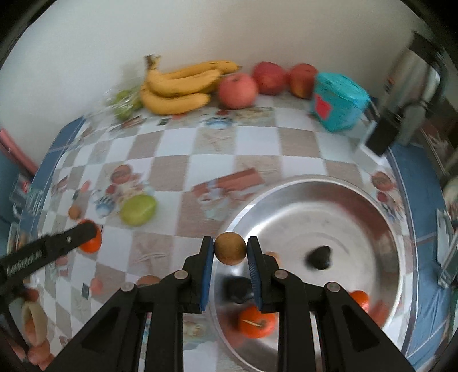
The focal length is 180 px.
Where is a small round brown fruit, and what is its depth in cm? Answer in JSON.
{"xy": [230, 249], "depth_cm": 12.4}
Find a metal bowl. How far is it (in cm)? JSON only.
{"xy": [300, 182], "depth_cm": 18.6}
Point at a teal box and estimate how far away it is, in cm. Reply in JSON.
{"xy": [337, 100], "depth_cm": 20.0}
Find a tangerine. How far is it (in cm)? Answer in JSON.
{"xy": [92, 243], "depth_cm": 13.5}
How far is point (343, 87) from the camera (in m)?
0.187
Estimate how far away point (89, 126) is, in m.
0.384
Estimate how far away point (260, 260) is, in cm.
9.2
